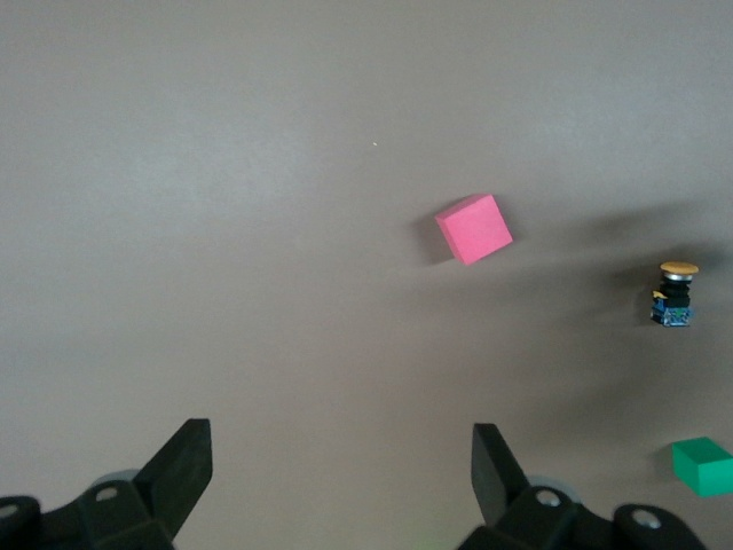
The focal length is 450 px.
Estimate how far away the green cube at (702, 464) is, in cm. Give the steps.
True size ≈ 7.4 cm
Endpoints: (702, 438), (702, 495)
Apparent size = 495 − 438 = 57 px
Distance from the camera = focal length × true size ÷ apparent size = 450 × 7.4 ÷ 57 = 58.4 cm
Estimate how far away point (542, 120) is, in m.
0.524
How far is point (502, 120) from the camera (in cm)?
52.4
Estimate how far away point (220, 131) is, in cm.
52.2
